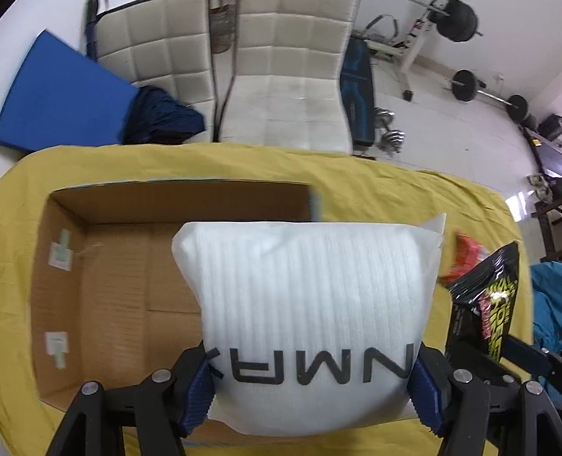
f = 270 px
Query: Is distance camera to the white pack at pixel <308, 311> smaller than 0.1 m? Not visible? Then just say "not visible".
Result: yep
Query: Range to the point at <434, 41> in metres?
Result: The estimated depth of the point at <434, 41> from the camera is 1.511 m.
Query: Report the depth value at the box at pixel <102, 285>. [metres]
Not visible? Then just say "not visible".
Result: Seen from the camera, the box at pixel <102, 285> lies at a depth of 0.307 m.
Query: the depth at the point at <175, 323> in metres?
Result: From the lens, the point at <175, 323> is about 0.304 m away.
